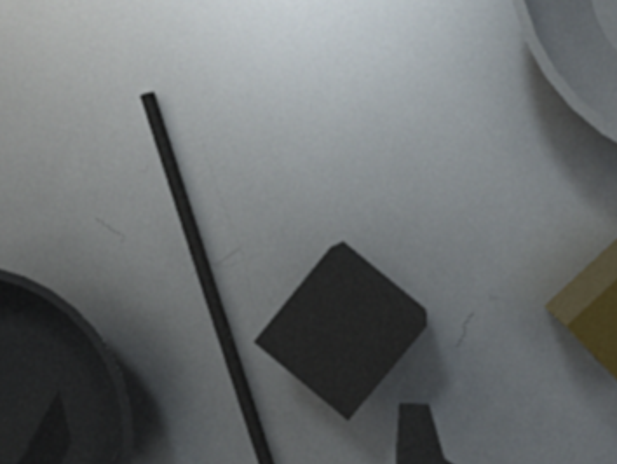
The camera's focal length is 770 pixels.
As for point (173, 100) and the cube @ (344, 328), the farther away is point (173, 100).
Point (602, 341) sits 19.6 cm from the camera.
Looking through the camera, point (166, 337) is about 25.4 cm away.
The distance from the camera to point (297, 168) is 24.5 cm.
